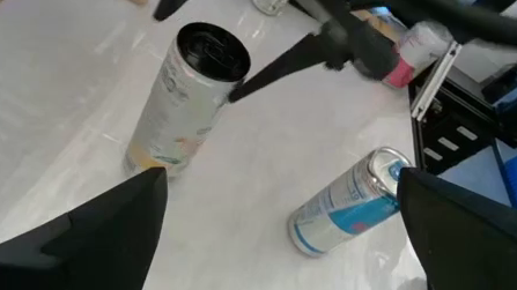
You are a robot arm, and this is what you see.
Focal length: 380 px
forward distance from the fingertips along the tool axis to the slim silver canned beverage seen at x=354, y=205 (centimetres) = 18
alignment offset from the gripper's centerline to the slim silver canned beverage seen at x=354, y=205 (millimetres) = 81 to the right; 123 down
